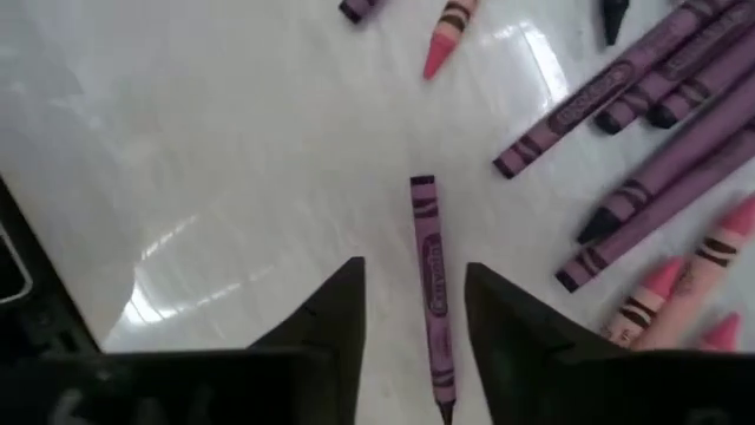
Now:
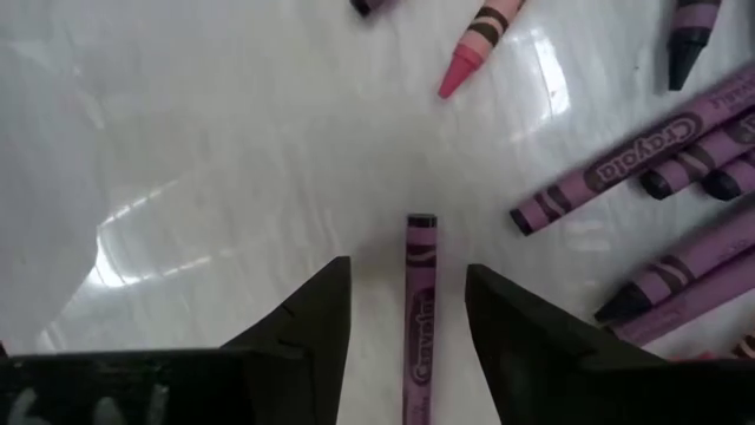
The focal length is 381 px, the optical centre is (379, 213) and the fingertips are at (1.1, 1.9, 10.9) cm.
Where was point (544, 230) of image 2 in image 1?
[523, 172]
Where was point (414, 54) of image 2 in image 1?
[400, 48]
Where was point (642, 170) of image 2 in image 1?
[594, 112]
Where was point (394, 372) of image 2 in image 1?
[416, 311]
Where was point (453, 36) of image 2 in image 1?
[429, 27]
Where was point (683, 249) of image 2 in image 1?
[640, 173]
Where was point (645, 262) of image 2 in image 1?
[611, 188]
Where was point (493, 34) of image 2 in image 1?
[460, 22]
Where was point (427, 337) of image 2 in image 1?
[438, 275]
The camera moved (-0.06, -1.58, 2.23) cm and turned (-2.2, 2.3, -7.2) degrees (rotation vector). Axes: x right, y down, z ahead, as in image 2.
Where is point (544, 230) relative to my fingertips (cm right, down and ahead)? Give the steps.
Match in image 1: (523, 172)
Lens distortion: small
With the camera's turn undone = (523, 172) rotated by (2.2, -2.3, 7.2) degrees = (511, 175)
Parallax in y = 175 - 230 = -55 px
Pixels from centre = 175 - 213 = -38 px
Depth = (focal length × move down - pixels from centre × move ahead) / parallax = (381 × (-1.58) - (-38) × 2.23) / (-55) = (-601.98 - (-84.74)) / (-55) = -517.24 / (-55) = 9.4 cm
Right of the camera = (x - centre x) × depth / focal length = (544 - 379) × 9.4 / 381 = 4.1 cm
Down from the camera = (y - centre y) × depth / focal length = (230 - 213) × 9.4 / 381 = 0.4 cm
From the fingertips = (right, down, depth) - fingertips = (4.1, 0.4, 9.4) - (1.1, 1.9, 10.9) = (3.0, -1.5, -1.5) cm
Between the fingers? no
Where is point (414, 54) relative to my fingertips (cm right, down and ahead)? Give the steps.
Match in image 1: (400, 48)
Lens distortion: small
With the camera's turn undone = (400, 48) rotated by (2.2, -2.3, 7.2) degrees = (407, 34)
Parallax in y = 34 - 54 = -20 px
Pixels from centre = 34 - 213 = -179 px
Depth = (focal length × move down - pixels from centre × move ahead) / parallax = (381 × (-1.58) - (-179) × 2.23) / (-20) = (-601.98 - (-399.17)) / (-20) = -202.81 / (-20) = 10.1 cm
Right of the camera = (x - centre x) × depth / focal length = (414 - 379) × 10.1 / 381 = 0.9 cm
Down from the camera = (y - centre y) × depth / focal length = (54 - 213) × 10.1 / 381 = -4.2 cm
From the fingertips = (right, down, depth) - fingertips = (0.9, -4.2, 10.1) - (1.1, 1.9, 10.9) = (-0.2, -6.1, -0.8) cm
Between the fingers? no
